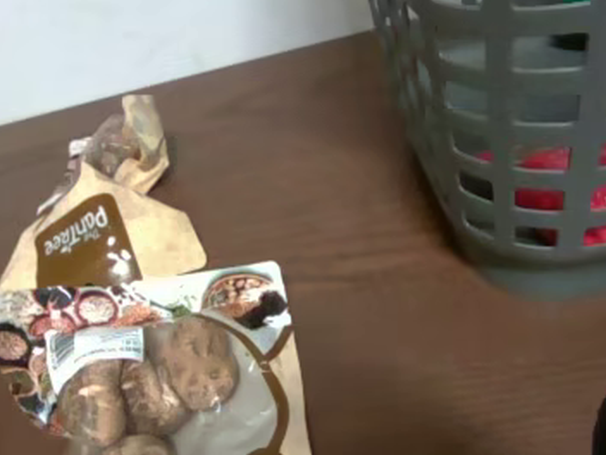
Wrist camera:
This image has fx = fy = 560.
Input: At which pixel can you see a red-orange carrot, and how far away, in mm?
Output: I can't spot any red-orange carrot.
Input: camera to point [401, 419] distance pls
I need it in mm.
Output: 263 mm.
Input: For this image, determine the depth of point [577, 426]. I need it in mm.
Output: 249 mm.
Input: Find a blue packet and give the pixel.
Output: I can't find the blue packet in this picture.
